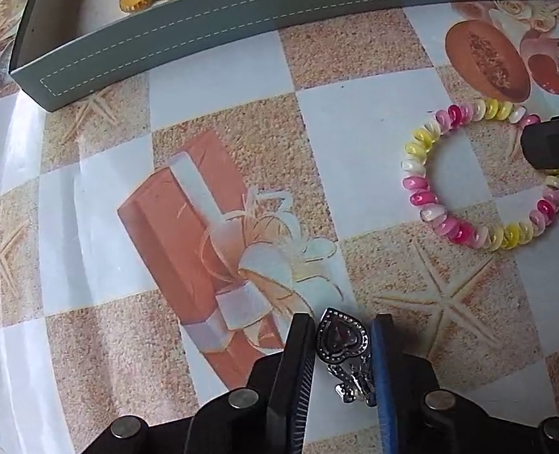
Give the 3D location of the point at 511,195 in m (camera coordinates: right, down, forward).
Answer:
(0.090, -0.013, 0.131)

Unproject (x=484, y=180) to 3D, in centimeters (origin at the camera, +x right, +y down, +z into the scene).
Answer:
(7.9, -1.9, 13.4)

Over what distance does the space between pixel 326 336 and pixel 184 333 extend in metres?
0.05

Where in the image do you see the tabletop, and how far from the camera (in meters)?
[227,113], 0.153 meters

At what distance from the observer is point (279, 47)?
0.16m

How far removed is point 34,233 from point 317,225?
0.413ft

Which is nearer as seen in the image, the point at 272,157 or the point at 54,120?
the point at 272,157

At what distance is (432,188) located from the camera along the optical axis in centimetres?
13.5

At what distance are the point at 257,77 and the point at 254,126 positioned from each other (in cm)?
2.5

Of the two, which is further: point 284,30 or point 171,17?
point 284,30

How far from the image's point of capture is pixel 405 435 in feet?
0.22

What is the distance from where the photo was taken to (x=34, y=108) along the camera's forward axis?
0.558 feet

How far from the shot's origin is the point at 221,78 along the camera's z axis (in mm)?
159

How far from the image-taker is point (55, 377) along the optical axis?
131 mm

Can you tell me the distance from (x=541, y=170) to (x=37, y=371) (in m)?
0.23

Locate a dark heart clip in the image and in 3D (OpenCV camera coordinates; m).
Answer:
[340,342], at (0.019, 0.038, 0.120)

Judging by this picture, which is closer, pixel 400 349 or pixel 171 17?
pixel 400 349

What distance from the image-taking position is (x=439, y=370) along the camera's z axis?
4.61 inches

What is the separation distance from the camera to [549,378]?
0.360 feet
